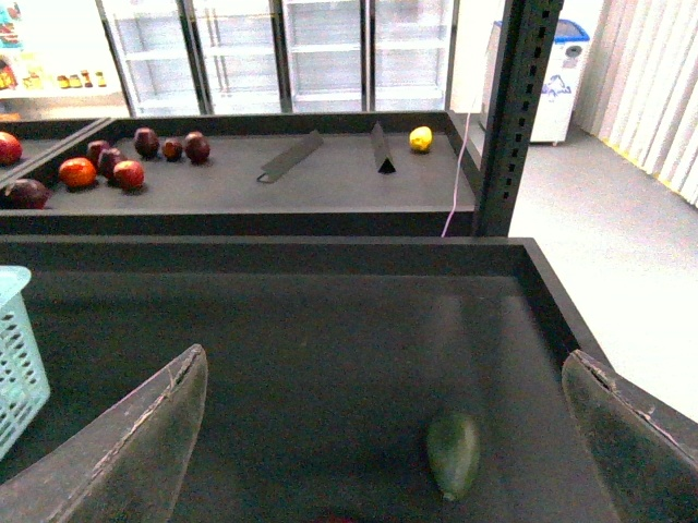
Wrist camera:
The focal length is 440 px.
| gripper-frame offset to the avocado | 4 in right, then 13 in down, then 9 in forward |
